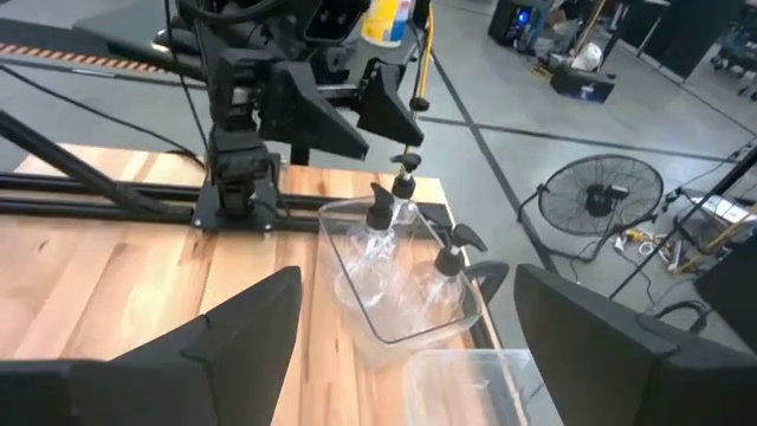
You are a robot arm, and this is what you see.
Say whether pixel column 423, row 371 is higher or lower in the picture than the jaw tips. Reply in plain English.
Pixel column 423, row 371 is lower in the picture.
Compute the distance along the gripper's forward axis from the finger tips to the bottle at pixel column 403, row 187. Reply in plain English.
0.408m forward.
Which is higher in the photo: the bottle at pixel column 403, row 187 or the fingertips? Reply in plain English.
In the photo, the bottle at pixel column 403, row 187 appears higher than the fingertips.
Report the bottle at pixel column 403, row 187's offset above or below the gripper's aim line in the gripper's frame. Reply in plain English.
The gripper should go 0.093m down.
